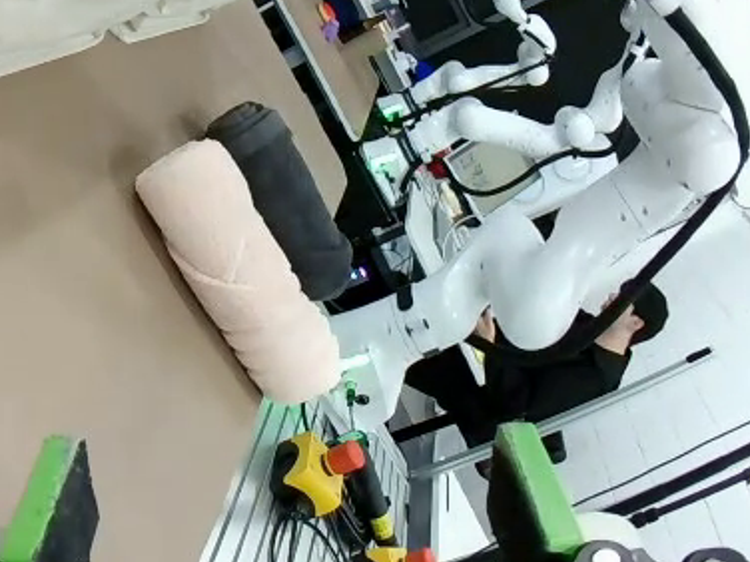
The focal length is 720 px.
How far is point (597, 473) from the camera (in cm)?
298.2
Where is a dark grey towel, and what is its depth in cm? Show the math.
Location: (250, 128)
Endpoints: (234, 107), (343, 288)
Size in the image = √((343 - 234)² + (288 - 107)²) = 211 px
Physical size ≈ 20.6 cm
Depth = focal length · physical size / size in the image = 720 · 20.6 / 211 = 70.3 cm
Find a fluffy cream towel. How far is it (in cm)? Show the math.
Location: (224, 248)
Endpoints: (171, 153), (313, 398)
Size in the image = √((313 - 171)² + (398 - 153)²) = 283 px
Physical size ≈ 21.6 cm
Depth = focal length · physical size / size in the image = 720 · 21.6 / 283 = 55.0 cm
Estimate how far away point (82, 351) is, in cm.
40.0
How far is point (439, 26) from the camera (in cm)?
450.6
